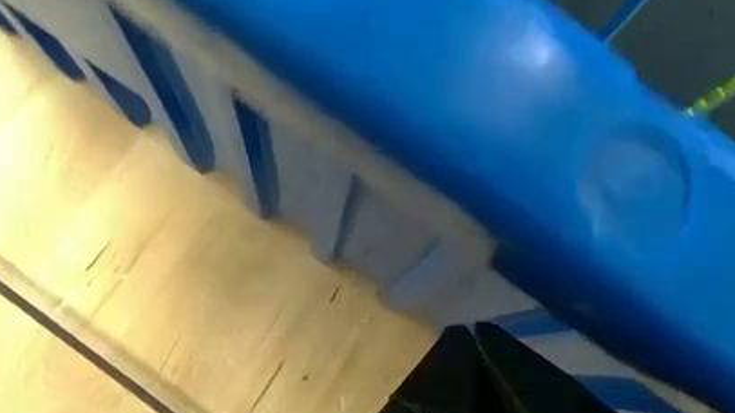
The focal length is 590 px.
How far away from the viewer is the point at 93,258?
23.4 cm

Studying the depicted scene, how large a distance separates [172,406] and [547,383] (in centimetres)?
18.5

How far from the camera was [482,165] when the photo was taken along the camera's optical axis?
0.202 ft

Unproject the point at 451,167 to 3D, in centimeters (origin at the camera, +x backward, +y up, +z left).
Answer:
(-6.3, 0.4, -0.9)

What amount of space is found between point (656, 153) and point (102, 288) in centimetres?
21.9

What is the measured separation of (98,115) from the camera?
249mm

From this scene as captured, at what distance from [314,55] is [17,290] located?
0.212 meters

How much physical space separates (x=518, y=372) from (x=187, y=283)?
0.595 ft

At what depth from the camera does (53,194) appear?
0.785 ft

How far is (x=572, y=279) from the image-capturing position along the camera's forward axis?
63mm

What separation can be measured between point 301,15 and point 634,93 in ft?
0.117

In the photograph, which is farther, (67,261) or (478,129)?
(67,261)

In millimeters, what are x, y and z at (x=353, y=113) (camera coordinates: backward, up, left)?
(-64, 10, 1)

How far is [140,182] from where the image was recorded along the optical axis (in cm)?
24.4

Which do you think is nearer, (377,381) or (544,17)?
(544,17)

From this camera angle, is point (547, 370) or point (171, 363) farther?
point (171, 363)

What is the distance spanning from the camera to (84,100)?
25.0 cm

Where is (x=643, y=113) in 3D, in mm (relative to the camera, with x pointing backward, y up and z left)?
(-60, 10, -29)

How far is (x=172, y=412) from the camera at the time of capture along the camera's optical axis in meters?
0.222

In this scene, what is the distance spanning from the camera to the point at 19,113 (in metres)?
0.246

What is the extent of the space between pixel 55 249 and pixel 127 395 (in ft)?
0.206
